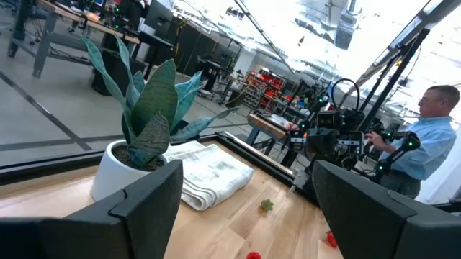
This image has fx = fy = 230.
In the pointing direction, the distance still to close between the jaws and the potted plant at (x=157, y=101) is 17 cm.
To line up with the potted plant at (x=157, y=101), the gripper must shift left.
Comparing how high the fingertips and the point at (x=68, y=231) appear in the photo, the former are higher.
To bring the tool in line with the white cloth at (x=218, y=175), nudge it left.
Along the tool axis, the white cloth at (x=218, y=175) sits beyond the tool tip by 38 cm.
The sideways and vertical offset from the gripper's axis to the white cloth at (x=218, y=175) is 4 cm to the left and 22 cm down.
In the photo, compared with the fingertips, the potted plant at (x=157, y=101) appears higher.
